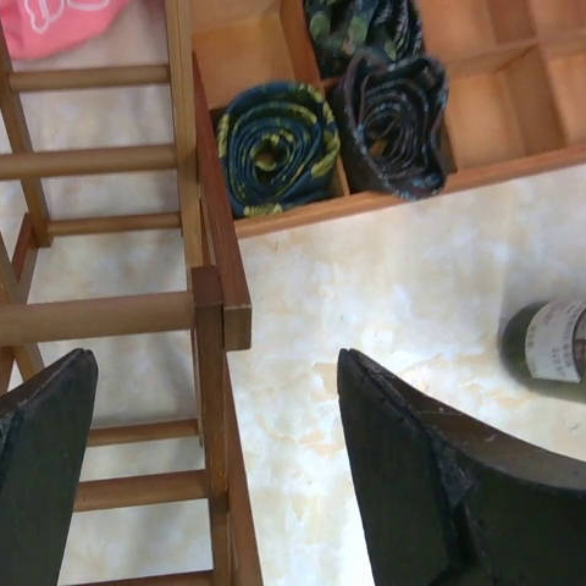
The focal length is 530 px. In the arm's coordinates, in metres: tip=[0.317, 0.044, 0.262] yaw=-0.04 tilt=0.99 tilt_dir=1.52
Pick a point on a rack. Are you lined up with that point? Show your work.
Rack: at (43, 321)
Spot straight below the gripper: (214, 361)
Offset right in the picture ~ -0.050 m
Offset up in the picture ~ 0.011 m
Picture right, in the arm's axes = (cos(yaw), sin(yaw)) = (cos(-0.04), sin(-0.04)) = (0.999, -0.040)
Picture up, in the arm's axes = (-sin(yaw), cos(yaw)) = (0.040, 0.999)
Move = offset right * picture right + offset up * picture up = -0.050 * (0.999, -0.040) + 0.011 * (0.040, 0.999) = (-0.050, 0.013) m
Goal = tip + move = (0.317, 0.044) + (-0.050, 0.013) = (0.267, 0.057) m
Distance to move = sqrt((-0.050)**2 + 0.013**2) = 0.052 m
Lined up (within 0.02 m)? 0.052 >= 0.02, so no
